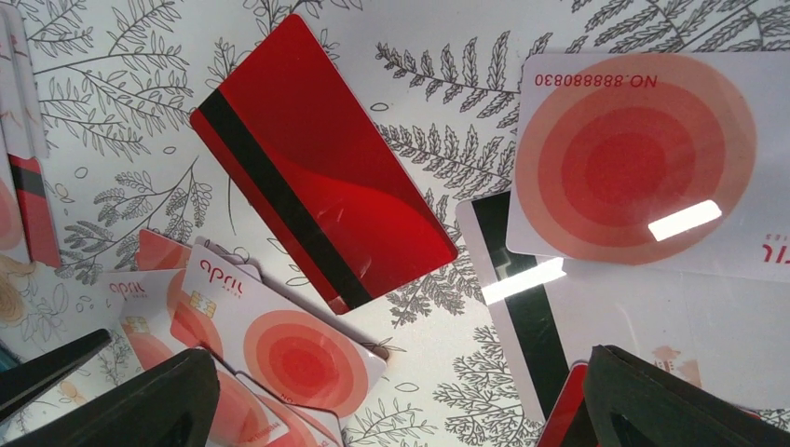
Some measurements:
Cam view up-or-down from the gripper's centerline for the card at (286,130):
up
the card at (286,130) lateral offset from jaws (inches; positive means right):
-1.5
the card at (286,130) forward offset from the gripper tips along the gripper's axis (inches):
2.0
